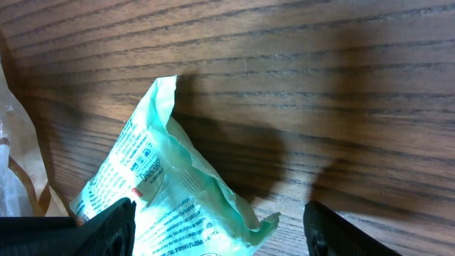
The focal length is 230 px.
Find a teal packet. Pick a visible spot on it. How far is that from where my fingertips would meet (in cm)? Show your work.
Where the fingertips would meet: pixel (225, 211), depth ≈ 9.5 cm
Teal packet: pixel (196, 220), depth ≈ 9.3 cm
Ahead = object depth - fingertip depth = 9.3 - 9.5 = -0.2 cm
Right of the fingertips ≈ -1.1 cm
Down from the fingertips ≈ 0.3 cm
Straight-line distance = √(ahead² + right² + down²) = √((-0.2)² + (-1.1)² + 0.3²) = 1.2 cm
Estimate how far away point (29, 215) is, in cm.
16.3
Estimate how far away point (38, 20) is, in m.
0.128
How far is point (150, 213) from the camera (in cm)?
10.5
